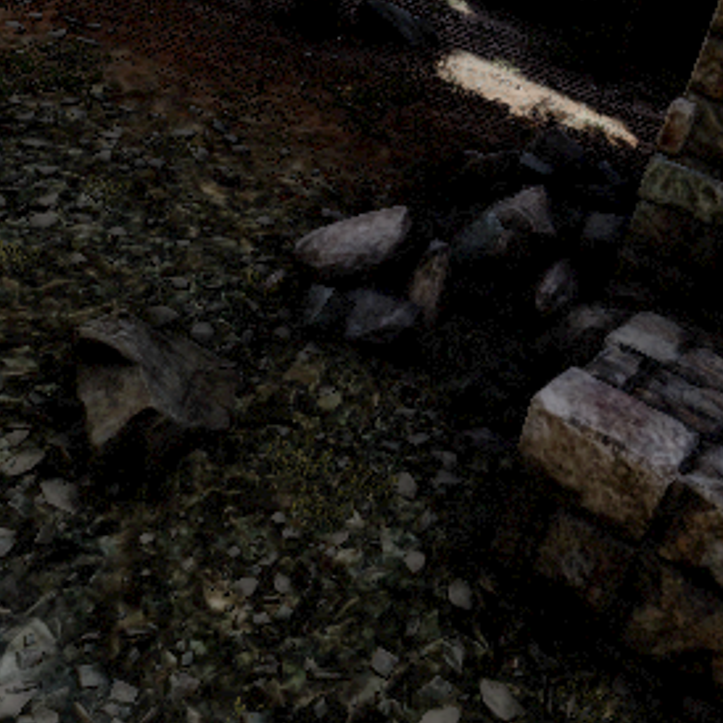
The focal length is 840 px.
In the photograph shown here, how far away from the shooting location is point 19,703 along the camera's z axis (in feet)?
14.1

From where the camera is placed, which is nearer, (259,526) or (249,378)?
(259,526)

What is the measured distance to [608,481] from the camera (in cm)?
434

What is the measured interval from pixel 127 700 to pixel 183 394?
1.90 metres

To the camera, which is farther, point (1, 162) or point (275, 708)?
point (1, 162)

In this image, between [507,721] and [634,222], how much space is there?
365 centimetres

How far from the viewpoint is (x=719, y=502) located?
403cm

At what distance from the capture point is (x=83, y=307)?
633 centimetres

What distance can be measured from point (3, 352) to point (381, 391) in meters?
2.41

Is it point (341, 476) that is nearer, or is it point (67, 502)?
point (67, 502)

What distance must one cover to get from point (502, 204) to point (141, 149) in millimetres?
3269

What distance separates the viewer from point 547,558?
476cm

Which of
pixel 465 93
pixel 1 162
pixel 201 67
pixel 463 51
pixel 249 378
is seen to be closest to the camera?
pixel 249 378

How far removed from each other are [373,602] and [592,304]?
2.78 meters

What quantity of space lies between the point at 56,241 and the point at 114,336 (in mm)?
1692

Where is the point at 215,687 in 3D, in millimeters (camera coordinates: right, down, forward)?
(-667, 1581, 4439)

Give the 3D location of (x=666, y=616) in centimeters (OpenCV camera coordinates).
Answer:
(165, 137, 440)

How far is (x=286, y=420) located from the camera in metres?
5.78

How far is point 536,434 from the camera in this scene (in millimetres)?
4522

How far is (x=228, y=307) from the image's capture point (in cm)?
653

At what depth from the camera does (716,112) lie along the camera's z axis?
5553 mm

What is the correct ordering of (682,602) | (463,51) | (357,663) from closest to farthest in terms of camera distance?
(682,602)
(357,663)
(463,51)

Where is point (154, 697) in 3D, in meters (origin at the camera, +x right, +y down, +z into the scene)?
(-0.93, 1.59, 4.38)
